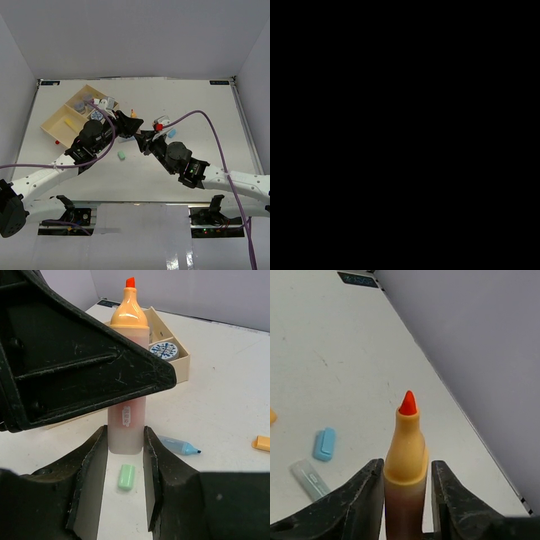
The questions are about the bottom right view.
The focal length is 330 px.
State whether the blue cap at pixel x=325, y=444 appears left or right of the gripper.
left
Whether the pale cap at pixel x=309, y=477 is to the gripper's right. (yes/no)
No.
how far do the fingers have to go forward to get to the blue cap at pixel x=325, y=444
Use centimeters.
18
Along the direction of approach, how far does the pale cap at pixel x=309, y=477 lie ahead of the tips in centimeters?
13
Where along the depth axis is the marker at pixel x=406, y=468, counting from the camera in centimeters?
11
